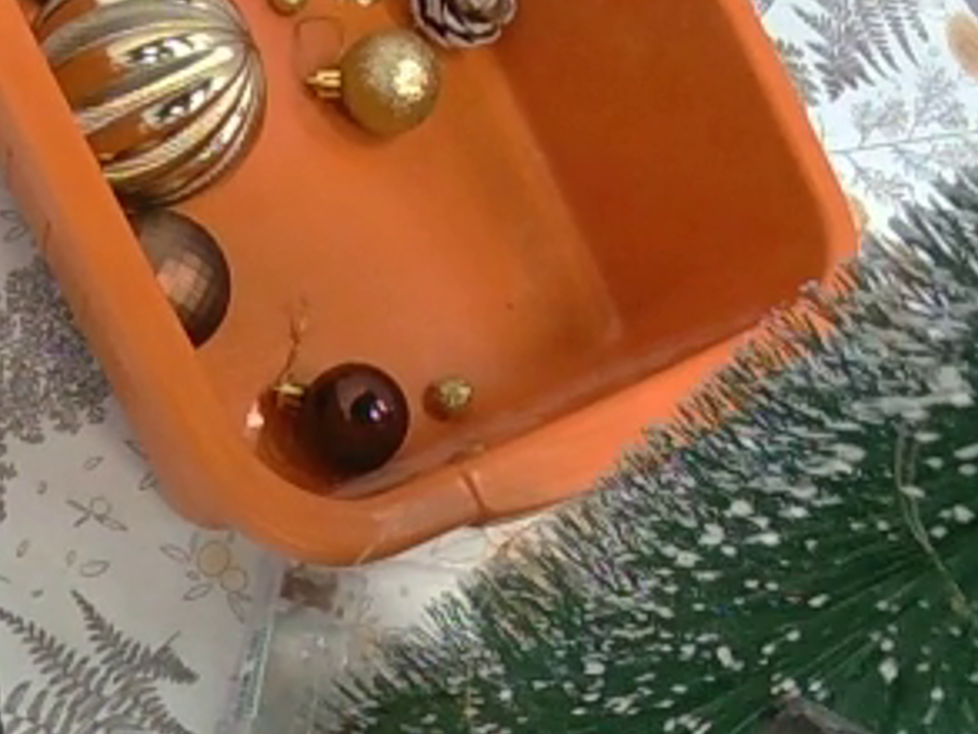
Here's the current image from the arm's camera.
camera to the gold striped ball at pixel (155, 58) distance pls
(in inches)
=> That's 15.3 in.
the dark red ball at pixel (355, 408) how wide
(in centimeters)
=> 3.7 cm wide.
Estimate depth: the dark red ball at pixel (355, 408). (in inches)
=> I'd estimate 17.1 in.
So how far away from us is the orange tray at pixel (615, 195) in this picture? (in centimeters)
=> It's 52.2 cm away.
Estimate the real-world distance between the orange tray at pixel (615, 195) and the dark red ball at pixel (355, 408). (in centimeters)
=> ~16.4 cm
